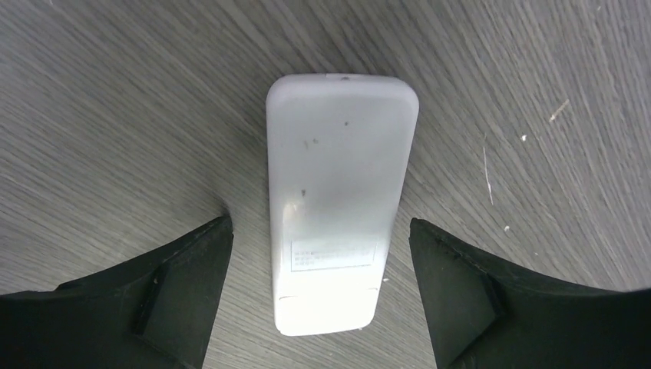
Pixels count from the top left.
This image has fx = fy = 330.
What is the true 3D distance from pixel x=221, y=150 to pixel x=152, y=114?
~0.027 metres
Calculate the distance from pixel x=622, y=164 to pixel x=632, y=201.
~0.033 metres
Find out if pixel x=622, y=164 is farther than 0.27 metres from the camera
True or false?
false
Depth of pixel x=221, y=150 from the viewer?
~0.131 metres
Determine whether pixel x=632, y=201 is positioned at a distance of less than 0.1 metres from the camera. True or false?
false
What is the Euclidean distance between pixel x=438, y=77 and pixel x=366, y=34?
~0.034 metres
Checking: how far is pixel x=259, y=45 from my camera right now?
~0.113 metres
